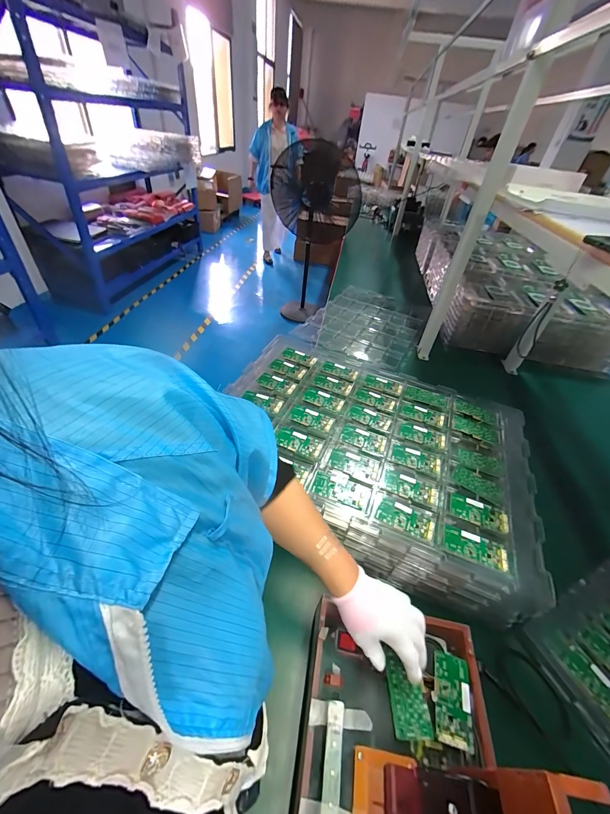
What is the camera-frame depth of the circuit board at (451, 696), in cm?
42.3
